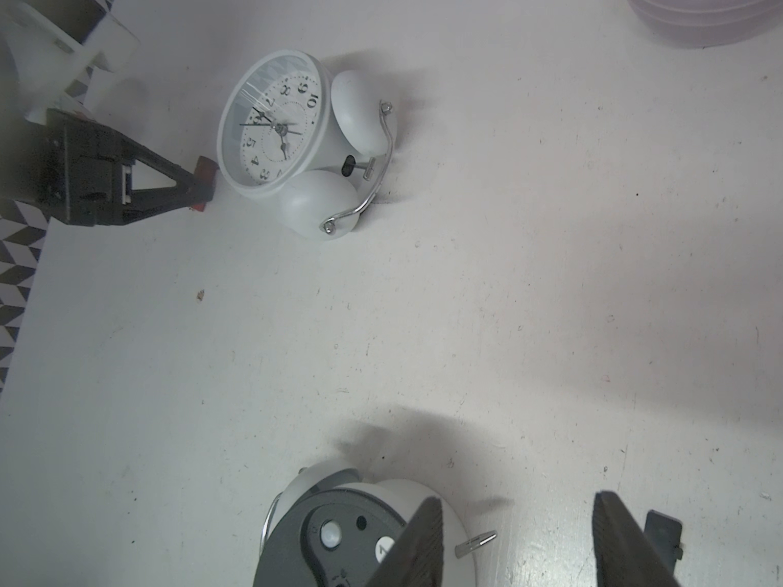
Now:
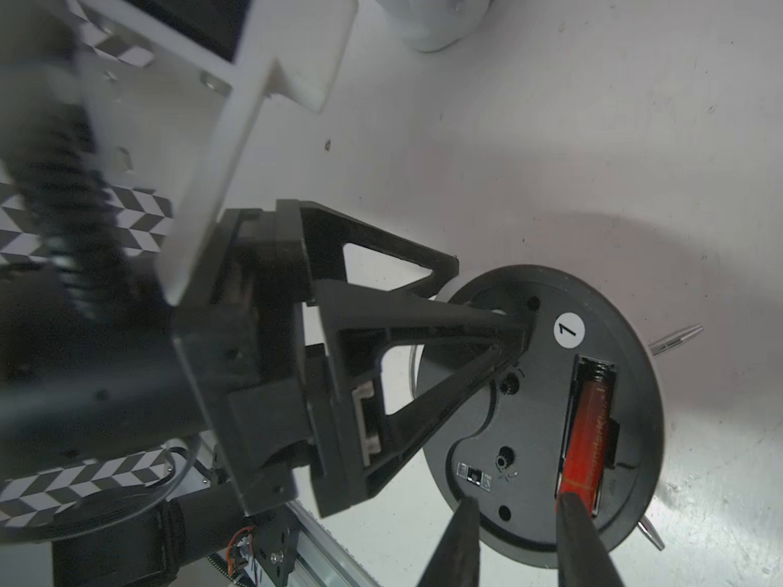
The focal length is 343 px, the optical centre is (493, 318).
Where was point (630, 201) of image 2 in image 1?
[470, 389]
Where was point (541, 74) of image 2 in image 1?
[401, 276]
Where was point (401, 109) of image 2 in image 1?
[281, 279]
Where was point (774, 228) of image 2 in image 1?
[563, 420]
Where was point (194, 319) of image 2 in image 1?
out of view
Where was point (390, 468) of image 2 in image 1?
moved
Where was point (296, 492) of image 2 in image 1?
out of view
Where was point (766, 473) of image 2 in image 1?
out of view
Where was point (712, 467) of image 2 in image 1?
out of view
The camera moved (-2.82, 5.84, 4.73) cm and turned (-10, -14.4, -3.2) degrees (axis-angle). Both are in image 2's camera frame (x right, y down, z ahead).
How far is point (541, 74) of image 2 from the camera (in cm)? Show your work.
In image 1: (401, 276)
Lens distortion: small, but non-square pixels can throw off triangulation
Depth ~ 19.7 cm
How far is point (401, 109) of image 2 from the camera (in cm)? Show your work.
In image 1: (281, 279)
Lens distortion: small, but non-square pixels can throw off triangulation
Depth ~ 25.9 cm
